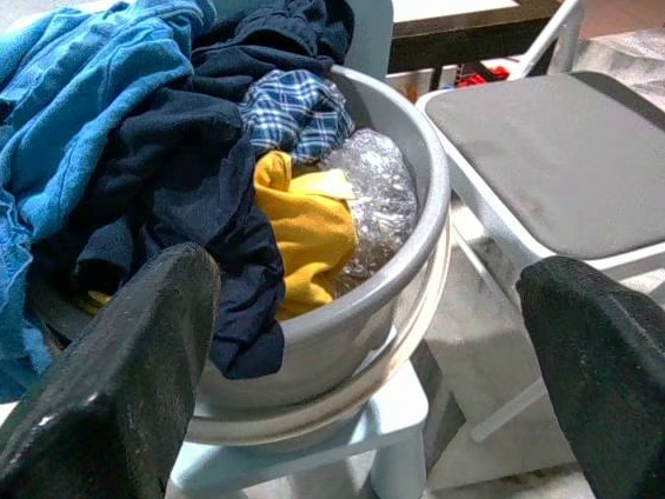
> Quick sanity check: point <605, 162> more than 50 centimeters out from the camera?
Yes
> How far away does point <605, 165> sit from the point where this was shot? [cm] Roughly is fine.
65
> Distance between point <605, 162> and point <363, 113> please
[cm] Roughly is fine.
40
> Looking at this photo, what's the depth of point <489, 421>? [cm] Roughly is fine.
82
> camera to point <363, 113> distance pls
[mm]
456
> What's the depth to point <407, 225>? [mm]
368
